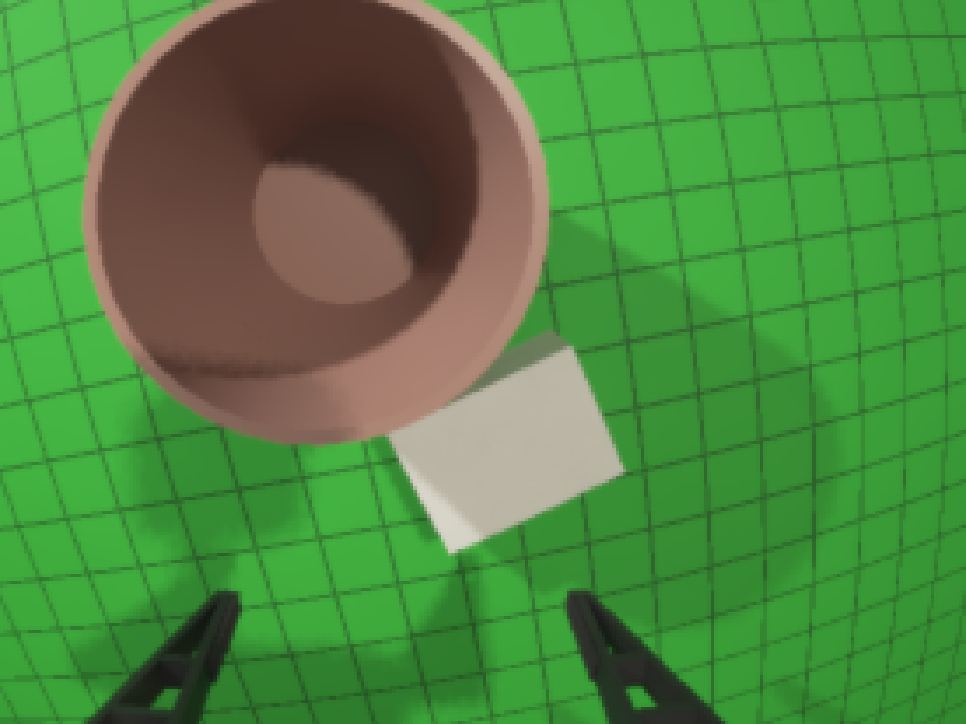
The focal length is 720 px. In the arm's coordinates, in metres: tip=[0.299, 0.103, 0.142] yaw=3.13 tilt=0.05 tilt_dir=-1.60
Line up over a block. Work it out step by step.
Block: at (509, 445)
Going straight down, the gripper lands at: (402, 480)
Gap right in the image ≈ 0.031 m
Gap up in the image ≈ 0.021 m
Image right, in the arm's axes = (cos(yaw), sin(yaw)) = (cos(3.13), sin(3.13)) = (-1.000, 0.012)
Image up, in the arm's axes = (-sin(yaw), cos(yaw)) = (-0.012, -1.000)
Move = gap right * image right + gap up * image up = 0.031 * (-1.000, 0.012) + 0.021 * (-0.012, -1.000) = (-0.031, -0.021) m
New position = tip + move = (0.299, 0.103) + (-0.031, -0.021) = (0.268, 0.082) m
Distance to move = sqrt((-0.031)^2 + (-0.021)^2) = 0.037 m
Lined up already (within 0.02 m)? 0.037 >= 0.02, so no
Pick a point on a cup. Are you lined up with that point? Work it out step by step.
Cup: at (316, 211)
Going straight down, the gripper lands at: (402, 480)
Gap right in the image ≈ -0.025 m
Gap up in the image ≈ 0.087 m
Image right, in the arm's axes = (cos(yaw), sin(yaw)) = (cos(3.13), sin(3.13)) = (-1.000, 0.012)
Image up, in the arm's axes = (-sin(yaw), cos(yaw)) = (-0.012, -1.000)
Move = gap right * image right + gap up * image up = -0.025 * (-1.000, 0.012) + 0.087 * (-0.012, -1.000) = (0.024, -0.087) m
New position = tip + move = (0.299, 0.103) + (0.024, -0.087) = (0.323, 0.016) m
Distance to move = sqrt(0.024^2 + (-0.087)^2) = 0.090 m
Lined up (within 0.02 m)? 0.090 >= 0.02, so no
